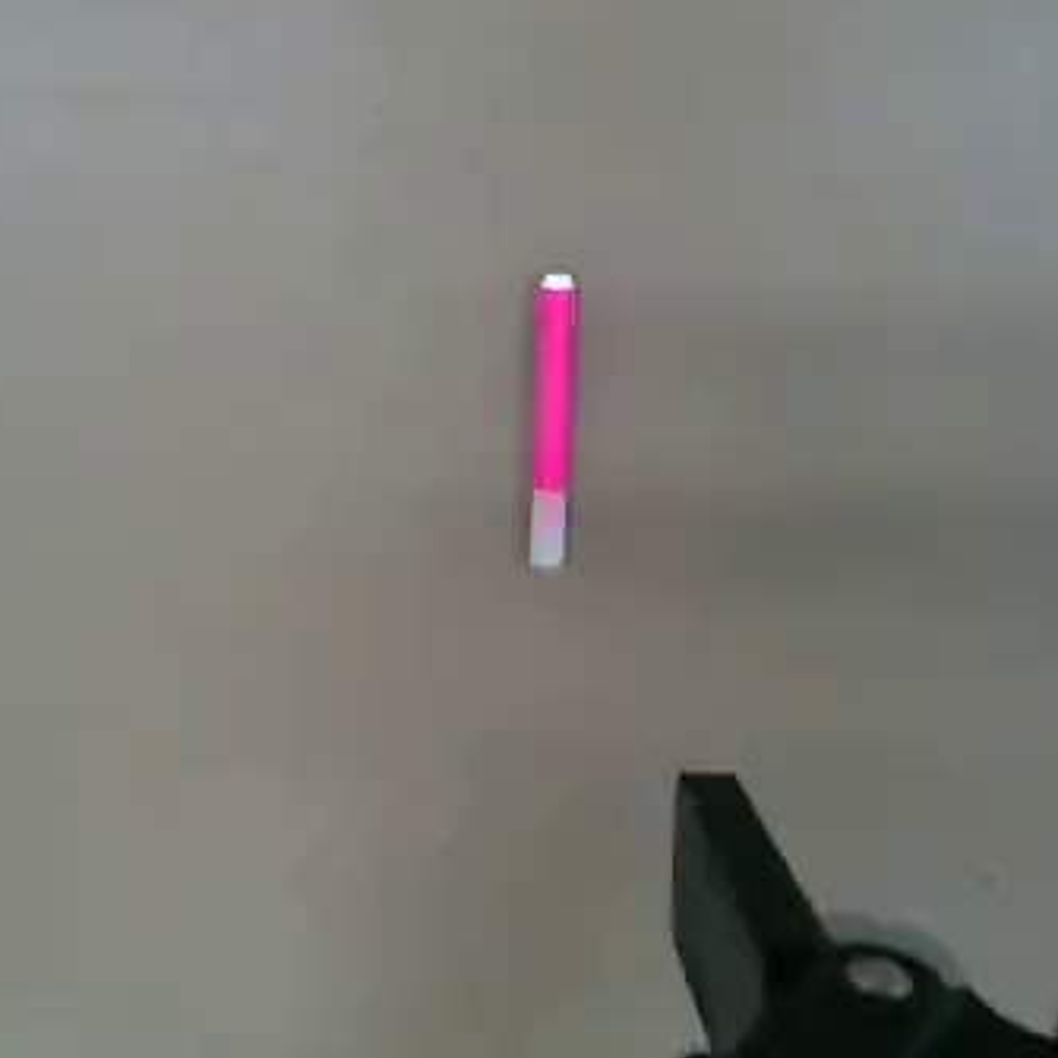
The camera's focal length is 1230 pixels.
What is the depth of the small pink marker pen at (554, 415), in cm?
55.5
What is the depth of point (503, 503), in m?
0.563
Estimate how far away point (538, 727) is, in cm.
58.0
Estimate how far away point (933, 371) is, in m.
0.546
